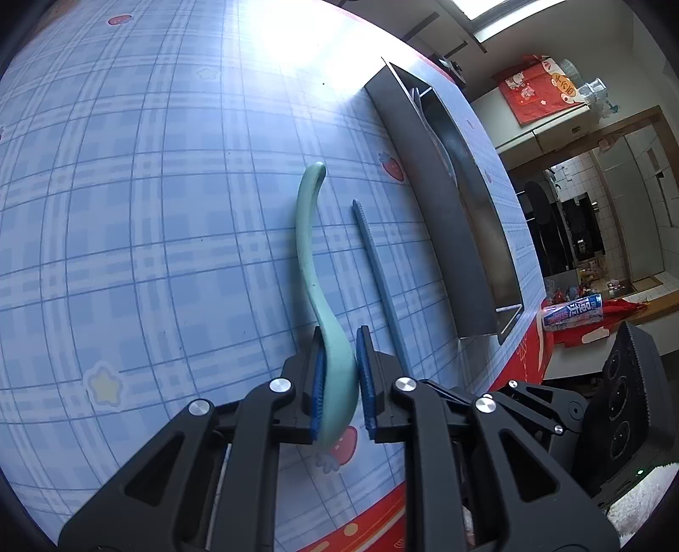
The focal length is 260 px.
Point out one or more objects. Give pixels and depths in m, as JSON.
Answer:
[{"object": "mint spoon", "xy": [307, 254], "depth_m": 0.122}]

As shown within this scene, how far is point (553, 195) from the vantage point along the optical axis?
7.956 feet

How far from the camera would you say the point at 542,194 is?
102.3 cm

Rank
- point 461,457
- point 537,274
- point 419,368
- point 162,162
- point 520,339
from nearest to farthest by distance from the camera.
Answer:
point 461,457
point 162,162
point 419,368
point 520,339
point 537,274

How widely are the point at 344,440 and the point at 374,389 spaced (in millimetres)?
70

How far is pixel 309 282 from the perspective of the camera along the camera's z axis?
11.9 centimetres

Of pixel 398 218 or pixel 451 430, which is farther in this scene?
pixel 398 218

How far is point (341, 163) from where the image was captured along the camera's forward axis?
172mm

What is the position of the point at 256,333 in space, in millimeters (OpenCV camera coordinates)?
(-37, 27, 112)

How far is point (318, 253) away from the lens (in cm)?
14.2

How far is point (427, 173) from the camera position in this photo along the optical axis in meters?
0.20

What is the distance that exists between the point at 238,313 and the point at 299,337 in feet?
0.10

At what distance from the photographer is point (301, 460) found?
105 millimetres

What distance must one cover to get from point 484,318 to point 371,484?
0.14 m

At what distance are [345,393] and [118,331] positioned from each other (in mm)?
98

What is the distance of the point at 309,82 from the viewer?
0.18 metres

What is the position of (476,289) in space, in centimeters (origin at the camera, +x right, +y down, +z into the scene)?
(10.6, 1.3, 18.2)

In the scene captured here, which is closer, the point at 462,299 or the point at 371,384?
the point at 371,384
